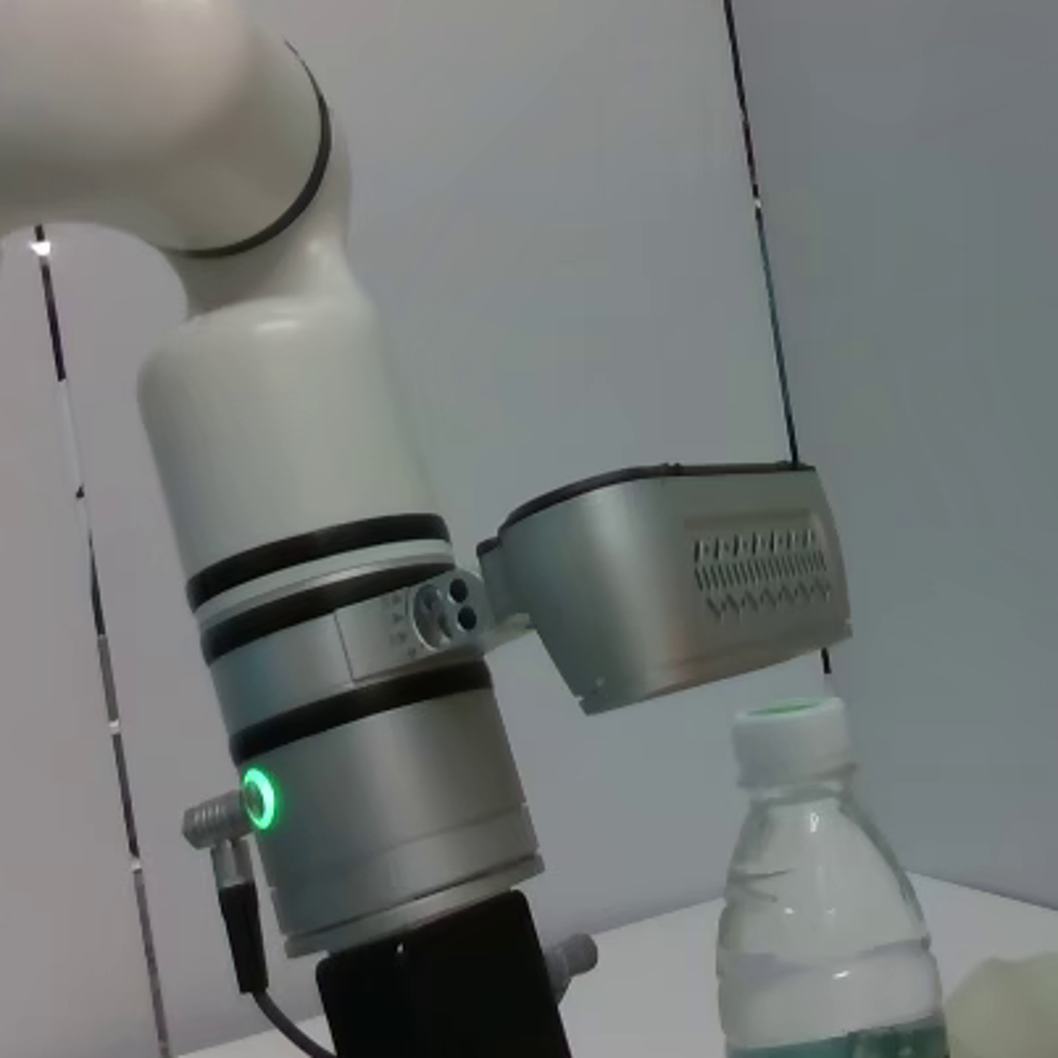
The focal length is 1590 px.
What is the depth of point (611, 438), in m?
0.935
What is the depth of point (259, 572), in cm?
31.9
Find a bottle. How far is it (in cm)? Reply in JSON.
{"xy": [822, 959], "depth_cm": 41.3}
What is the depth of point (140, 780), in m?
0.826
